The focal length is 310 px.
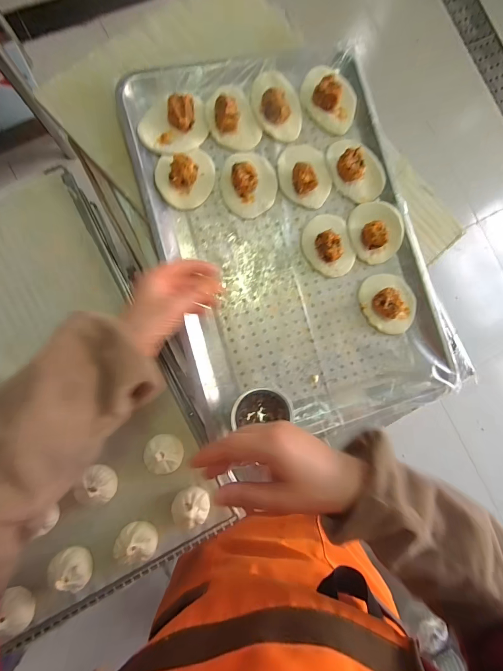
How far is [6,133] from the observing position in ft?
3.504

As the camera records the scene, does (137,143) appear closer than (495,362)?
Yes

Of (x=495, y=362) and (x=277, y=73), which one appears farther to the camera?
(x=495, y=362)

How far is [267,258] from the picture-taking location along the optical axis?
47.0cm

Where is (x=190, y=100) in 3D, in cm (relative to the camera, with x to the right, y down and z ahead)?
(-8.8, -33.6, 43.4)

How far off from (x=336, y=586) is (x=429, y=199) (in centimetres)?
57.8

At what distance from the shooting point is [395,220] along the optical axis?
479 mm

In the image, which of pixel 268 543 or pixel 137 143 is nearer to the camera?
pixel 137 143

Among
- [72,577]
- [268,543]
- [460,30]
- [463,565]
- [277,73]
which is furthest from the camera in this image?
[460,30]

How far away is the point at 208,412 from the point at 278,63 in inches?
21.17

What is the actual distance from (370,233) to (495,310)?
59.98 inches

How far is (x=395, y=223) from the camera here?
480 mm

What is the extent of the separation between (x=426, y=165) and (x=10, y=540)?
2.153m

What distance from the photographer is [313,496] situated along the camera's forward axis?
241 mm

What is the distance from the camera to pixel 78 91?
1.427ft

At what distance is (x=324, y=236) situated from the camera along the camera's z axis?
1.493ft

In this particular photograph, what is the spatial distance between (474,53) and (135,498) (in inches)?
82.31

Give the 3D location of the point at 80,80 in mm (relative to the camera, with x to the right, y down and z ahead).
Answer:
(-245, -366, 436)

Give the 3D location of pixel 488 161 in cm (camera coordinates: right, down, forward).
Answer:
(113.3, -83.3, 145.4)

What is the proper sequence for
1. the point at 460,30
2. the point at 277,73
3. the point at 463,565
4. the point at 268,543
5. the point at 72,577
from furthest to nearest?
the point at 460,30, the point at 268,543, the point at 277,73, the point at 72,577, the point at 463,565

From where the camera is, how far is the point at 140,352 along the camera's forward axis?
10.98 inches

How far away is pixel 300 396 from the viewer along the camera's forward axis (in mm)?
463

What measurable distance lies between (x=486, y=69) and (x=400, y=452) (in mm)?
1734
